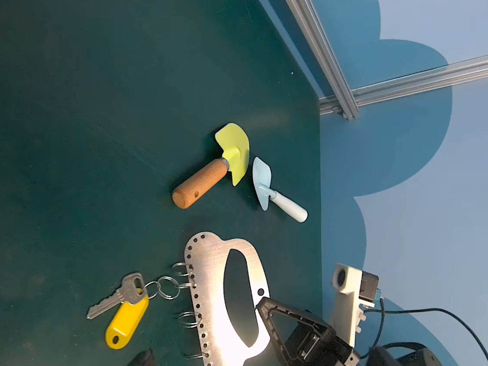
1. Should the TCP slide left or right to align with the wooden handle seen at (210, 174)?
Left
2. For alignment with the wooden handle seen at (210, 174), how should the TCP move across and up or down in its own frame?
Left 52 mm and down 41 mm
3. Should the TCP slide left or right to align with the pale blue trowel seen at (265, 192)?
Right
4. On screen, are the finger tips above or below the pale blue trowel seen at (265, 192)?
Below
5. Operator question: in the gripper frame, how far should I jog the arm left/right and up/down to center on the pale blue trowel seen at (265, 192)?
Right 13 mm and down 121 mm
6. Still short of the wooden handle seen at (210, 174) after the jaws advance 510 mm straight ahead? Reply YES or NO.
NO
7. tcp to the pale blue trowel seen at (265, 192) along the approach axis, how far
Around 359 mm
